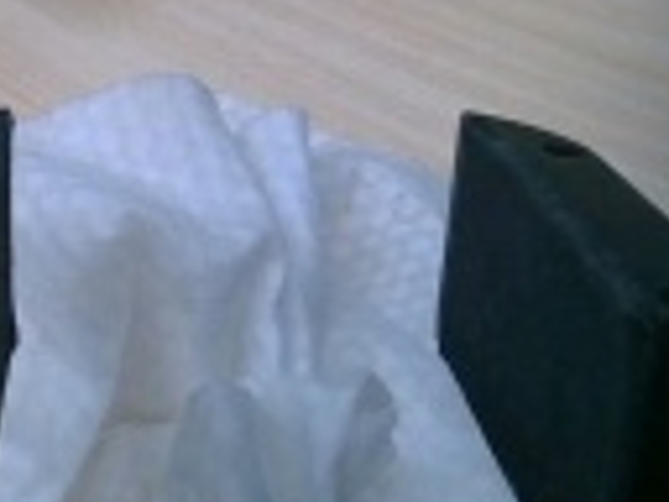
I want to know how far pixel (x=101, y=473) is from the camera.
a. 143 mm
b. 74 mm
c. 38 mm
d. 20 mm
a. 143 mm
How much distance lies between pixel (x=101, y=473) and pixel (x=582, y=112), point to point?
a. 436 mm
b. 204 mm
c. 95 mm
c. 95 mm
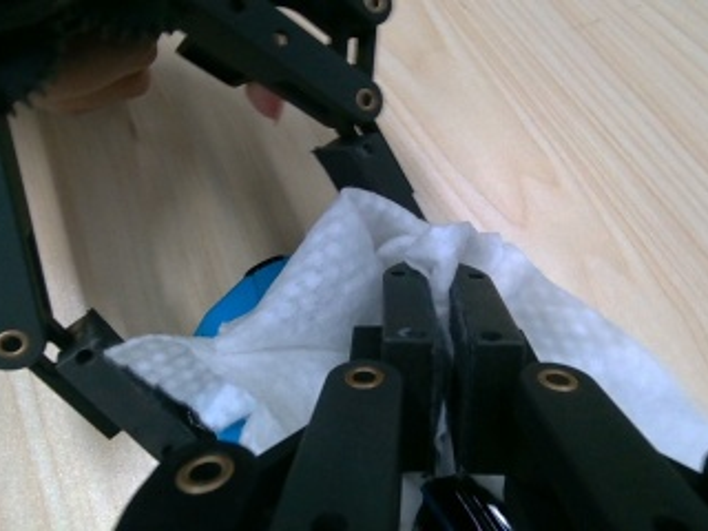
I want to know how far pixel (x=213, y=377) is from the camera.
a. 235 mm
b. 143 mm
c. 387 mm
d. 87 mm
d. 87 mm
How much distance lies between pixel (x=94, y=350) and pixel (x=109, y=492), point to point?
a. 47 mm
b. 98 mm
a. 47 mm
